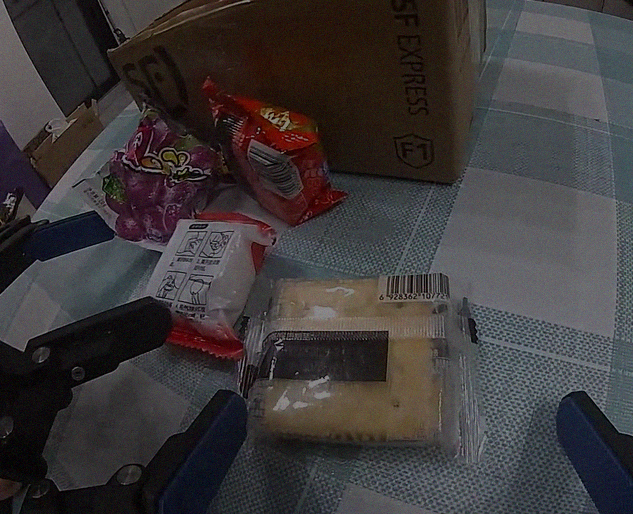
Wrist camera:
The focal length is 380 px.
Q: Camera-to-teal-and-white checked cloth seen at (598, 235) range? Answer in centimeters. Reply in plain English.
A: 13.5 centimetres, roughly.
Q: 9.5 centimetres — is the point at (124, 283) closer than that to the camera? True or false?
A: false
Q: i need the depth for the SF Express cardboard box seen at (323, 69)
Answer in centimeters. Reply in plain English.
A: It's roughly 14.9 centimetres from the lens.
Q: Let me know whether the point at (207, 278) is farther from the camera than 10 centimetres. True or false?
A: true
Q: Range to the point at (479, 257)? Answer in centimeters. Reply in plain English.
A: Roughly 14.8 centimetres from the viewpoint.
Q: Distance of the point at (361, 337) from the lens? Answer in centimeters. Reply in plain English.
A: Somewhere near 12.0 centimetres.
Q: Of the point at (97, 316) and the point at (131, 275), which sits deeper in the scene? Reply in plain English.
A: My answer is the point at (131, 275).
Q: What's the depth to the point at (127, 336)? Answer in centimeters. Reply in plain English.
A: Roughly 11.0 centimetres from the viewpoint.
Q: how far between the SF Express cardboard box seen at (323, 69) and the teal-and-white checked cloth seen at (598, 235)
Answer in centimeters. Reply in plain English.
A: My estimate is 14.4 centimetres.
